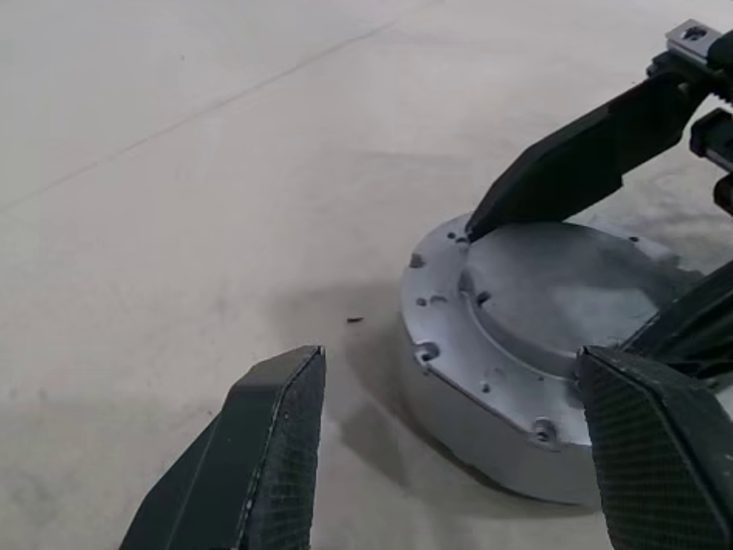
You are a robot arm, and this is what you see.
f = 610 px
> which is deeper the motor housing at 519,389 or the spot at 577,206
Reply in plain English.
That's the spot at 577,206.
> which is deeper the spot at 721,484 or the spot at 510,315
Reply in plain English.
That's the spot at 510,315.
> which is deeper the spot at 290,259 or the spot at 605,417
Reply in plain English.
That's the spot at 290,259.
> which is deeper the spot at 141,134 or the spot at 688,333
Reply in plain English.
That's the spot at 141,134.
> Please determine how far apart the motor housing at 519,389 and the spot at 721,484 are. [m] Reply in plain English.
Roughly 0.069 meters in a straight line.
